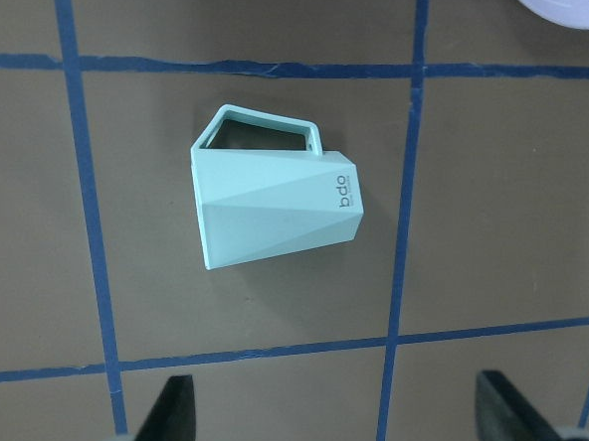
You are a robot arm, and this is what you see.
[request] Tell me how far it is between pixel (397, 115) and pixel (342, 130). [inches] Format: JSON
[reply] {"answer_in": 2}
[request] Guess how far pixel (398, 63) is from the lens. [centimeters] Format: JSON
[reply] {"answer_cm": 34}
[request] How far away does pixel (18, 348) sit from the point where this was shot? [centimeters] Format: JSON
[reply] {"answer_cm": 36}
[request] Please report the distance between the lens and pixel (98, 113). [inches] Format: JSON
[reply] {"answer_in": 12}
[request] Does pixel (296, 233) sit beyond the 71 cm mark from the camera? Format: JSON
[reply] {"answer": false}
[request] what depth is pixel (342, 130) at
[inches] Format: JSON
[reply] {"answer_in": 14}
